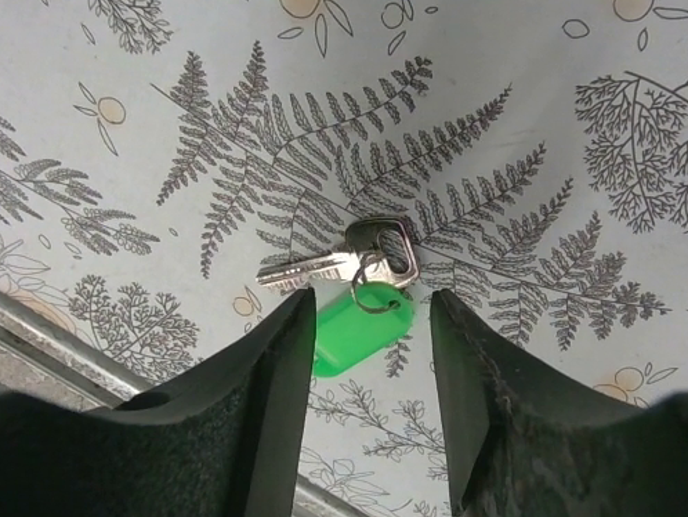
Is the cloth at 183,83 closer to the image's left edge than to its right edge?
yes

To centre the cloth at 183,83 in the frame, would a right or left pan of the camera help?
left

